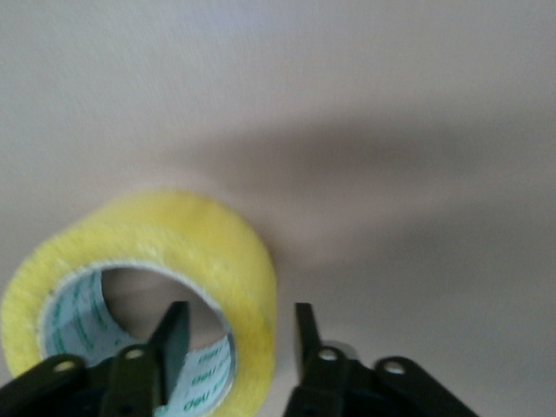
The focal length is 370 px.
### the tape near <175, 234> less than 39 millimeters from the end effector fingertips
nope

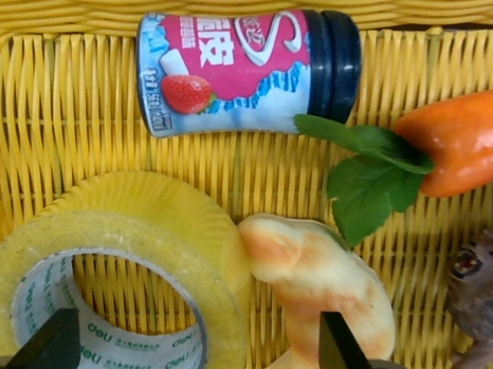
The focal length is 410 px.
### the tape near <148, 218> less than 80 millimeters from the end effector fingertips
yep

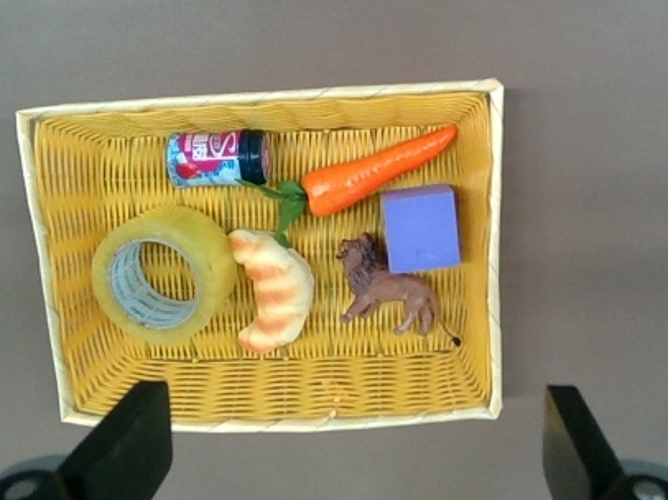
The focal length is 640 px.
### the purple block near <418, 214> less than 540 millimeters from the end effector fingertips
yep

